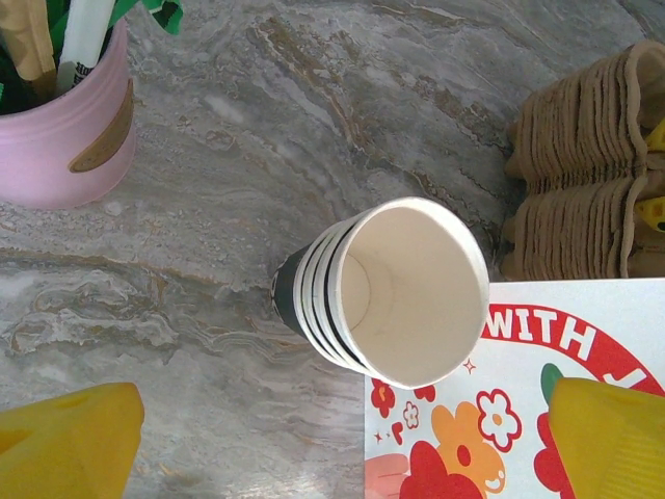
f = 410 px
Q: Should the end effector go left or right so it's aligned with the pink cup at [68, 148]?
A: The pink cup at [68, 148]? left.
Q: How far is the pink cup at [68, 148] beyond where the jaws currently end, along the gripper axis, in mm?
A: 113 mm along the approach axis.
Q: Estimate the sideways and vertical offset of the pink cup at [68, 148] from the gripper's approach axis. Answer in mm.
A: The gripper should go 124 mm left and 35 mm up.
